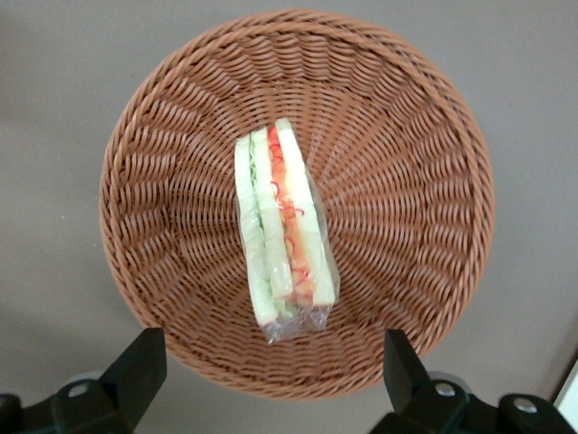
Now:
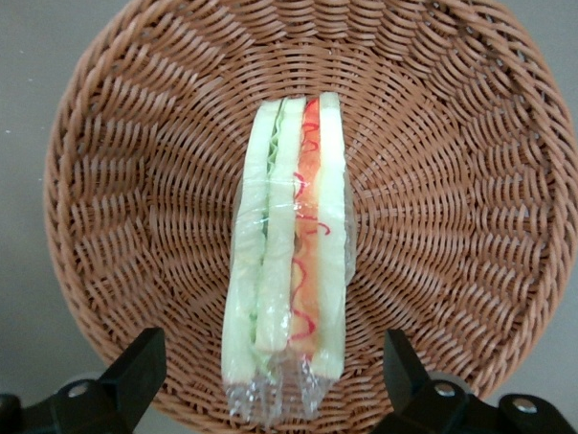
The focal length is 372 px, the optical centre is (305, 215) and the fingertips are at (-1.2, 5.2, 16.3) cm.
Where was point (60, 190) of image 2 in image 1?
[115, 243]
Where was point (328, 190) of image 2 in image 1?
[296, 185]
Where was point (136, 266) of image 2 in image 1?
[181, 287]
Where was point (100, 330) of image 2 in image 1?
[170, 337]
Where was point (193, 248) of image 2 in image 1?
[219, 261]
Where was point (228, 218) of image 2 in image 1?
[237, 231]
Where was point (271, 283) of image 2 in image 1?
[272, 253]
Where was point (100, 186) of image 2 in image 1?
[140, 234]
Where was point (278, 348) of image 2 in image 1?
[288, 292]
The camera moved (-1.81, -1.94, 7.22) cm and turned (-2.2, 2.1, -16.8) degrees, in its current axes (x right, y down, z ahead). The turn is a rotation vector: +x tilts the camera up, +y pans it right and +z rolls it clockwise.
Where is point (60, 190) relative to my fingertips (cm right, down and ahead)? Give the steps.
Same point in image 1: (115, 243)
Lens distortion: small
Without the rotation = (115, 243) rotated by (2.2, -2.1, 16.8) degrees = (100, 170)
Shift in x = 100 - 60 = 40 px
Pixels from centre = 100 - 305 = -205 px
Depth = (focal length · move right - pixels from centre · move ahead) / shift = (372 · (-1.81) - (-205) · 7.22) / 40 = (-673.32 - (-1480.1)) / 40 = 806.78 / 40 = 20.2 cm
Right of the camera = (x - centre x) · depth / focal length = (60 - 305) · 20.2 / 372 = -13.3 cm
Down from the camera = (y - centre y) · depth / focal length = (190 - 215) · 20.2 / 372 = -1.4 cm
Offset = (right, down, depth) - fingertips = (-13.3, -1.4, 20.2) - (-1.2, 5.2, 16.3) = (-12.1, -6.6, 3.9) cm
Would the fingertips close on that exact spot? no
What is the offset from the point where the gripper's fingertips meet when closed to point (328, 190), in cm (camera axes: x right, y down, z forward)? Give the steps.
Same point in image 1: (296, 185)
Lens distortion: small
Without the rotation = (296, 185) rotated by (2.2, -2.1, 16.8) degrees = (294, 167)
Shift in x = 294 - 328 = -34 px
Pixels from centre = 294 - 305 = -11 px
Depth = (focal length · move right - pixels from centre · move ahead) / shift = (372 · (-1.81) - (-11) · 7.22) / (-34) = (-673.32 - (-79.42)) / (-34) = -593.9 / (-34) = 17.5 cm
Right of the camera = (x - centre x) · depth / focal length = (328 - 305) · 17.5 / 372 = 1.1 cm
Down from the camera = (y - centre y) · depth / focal length = (190 - 215) · 17.5 / 372 = -1.2 cm
Offset = (right, down, depth) - fingertips = (1.1, -1.2, 17.5) - (-1.2, 5.2, 16.3) = (2.3, -6.4, 1.2) cm
Would the fingertips close on that exact spot? no
